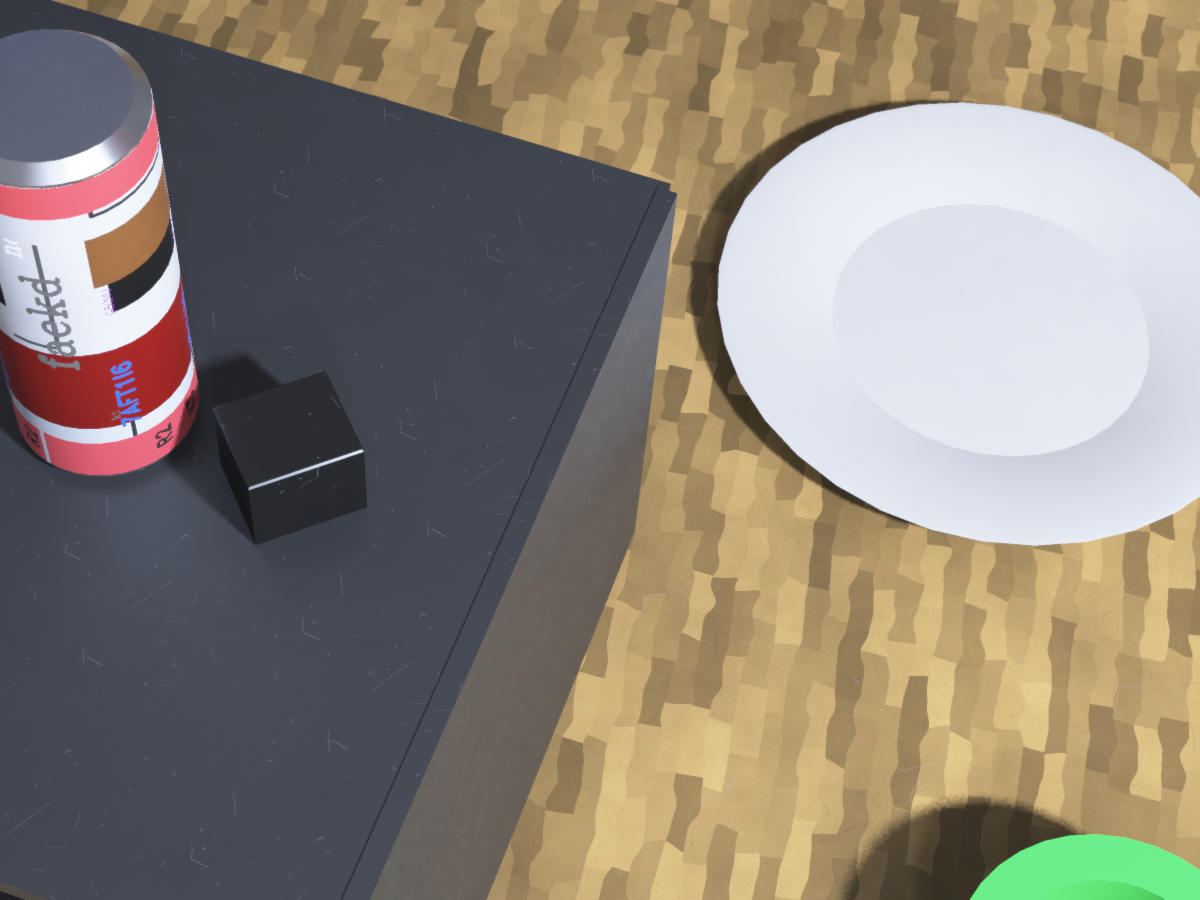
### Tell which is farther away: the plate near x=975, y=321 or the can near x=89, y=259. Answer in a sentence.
The plate is deeper.

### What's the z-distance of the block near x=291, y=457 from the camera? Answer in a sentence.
The camera is 0.618 meters from the block near x=291, y=457.

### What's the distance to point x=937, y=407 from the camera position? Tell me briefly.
Looks like 0.926 meters.

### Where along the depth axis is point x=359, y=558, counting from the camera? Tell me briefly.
0.636 meters.

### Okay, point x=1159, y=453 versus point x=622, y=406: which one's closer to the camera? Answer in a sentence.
That's point x=622, y=406.

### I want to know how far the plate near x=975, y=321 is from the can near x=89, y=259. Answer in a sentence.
The distance is about 0.485 meters.

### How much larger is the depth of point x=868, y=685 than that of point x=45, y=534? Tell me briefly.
About 0.219 meters further away.

